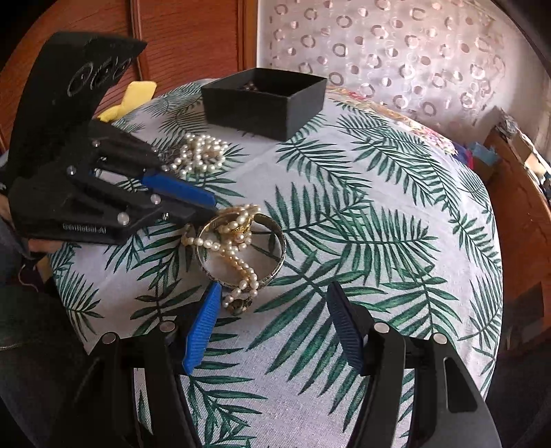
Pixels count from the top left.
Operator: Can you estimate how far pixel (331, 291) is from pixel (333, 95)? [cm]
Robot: 136.6 centimetres
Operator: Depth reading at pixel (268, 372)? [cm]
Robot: 10.5 centimetres
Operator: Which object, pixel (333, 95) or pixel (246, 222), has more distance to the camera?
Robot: pixel (333, 95)
